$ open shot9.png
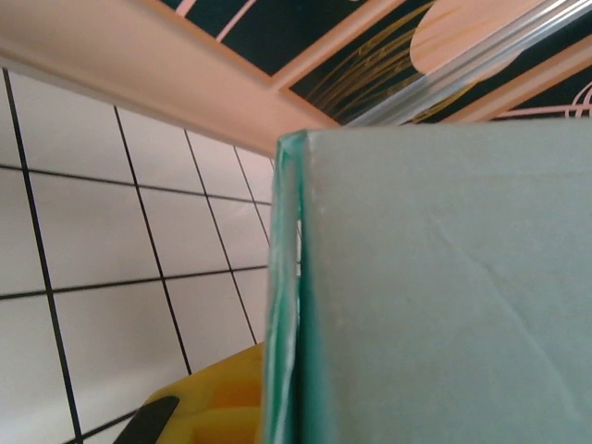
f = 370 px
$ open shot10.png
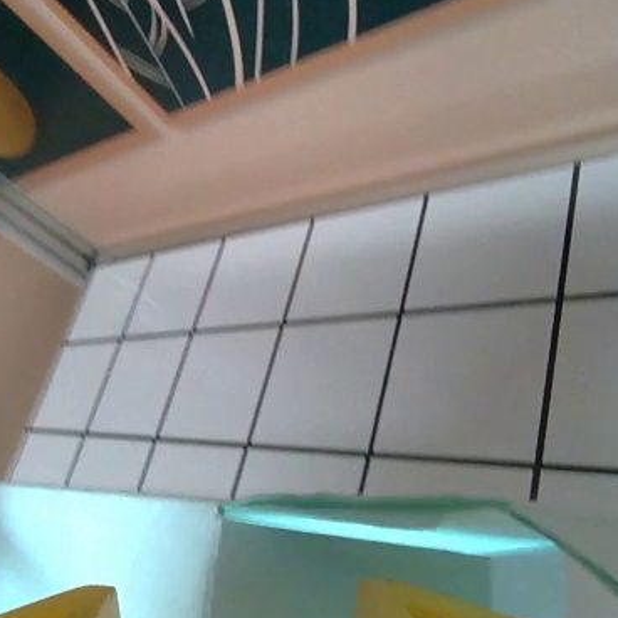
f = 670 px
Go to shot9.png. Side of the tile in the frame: left.
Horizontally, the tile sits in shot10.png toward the right.
